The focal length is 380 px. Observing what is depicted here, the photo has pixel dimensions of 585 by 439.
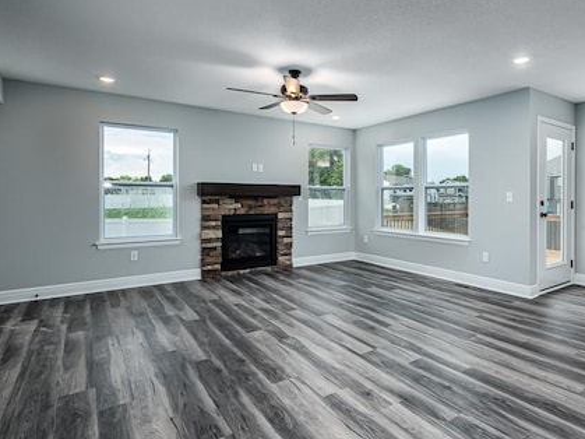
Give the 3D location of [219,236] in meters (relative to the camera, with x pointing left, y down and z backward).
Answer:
(1.04, 0.25, -6.10)

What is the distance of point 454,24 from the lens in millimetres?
2727

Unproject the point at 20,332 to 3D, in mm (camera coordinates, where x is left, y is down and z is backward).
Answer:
(2418, 1007, -4018)

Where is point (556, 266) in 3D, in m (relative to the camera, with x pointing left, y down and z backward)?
(-3.52, 0.63, -4.63)

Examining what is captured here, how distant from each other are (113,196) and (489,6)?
498 centimetres

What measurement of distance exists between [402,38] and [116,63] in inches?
112

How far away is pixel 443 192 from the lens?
5569mm

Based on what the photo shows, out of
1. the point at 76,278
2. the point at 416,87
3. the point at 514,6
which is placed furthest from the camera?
the point at 76,278

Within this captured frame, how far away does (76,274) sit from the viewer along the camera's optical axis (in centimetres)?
535

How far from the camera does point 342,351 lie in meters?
3.12

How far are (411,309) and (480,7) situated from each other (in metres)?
2.97

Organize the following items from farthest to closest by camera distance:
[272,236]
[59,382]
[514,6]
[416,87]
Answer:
[272,236] > [416,87] > [59,382] > [514,6]

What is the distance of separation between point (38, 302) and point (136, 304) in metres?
1.16

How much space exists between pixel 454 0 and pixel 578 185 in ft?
12.6

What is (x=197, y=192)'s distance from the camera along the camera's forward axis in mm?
5980

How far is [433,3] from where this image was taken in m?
2.45

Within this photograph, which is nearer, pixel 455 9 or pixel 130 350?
pixel 455 9

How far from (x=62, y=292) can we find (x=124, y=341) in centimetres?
215

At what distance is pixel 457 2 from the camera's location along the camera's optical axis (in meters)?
2.40

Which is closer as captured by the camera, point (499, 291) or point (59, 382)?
point (59, 382)

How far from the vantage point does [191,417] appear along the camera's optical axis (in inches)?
92.6

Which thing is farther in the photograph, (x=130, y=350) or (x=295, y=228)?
(x=295, y=228)

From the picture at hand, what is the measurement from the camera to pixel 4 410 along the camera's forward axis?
2603mm
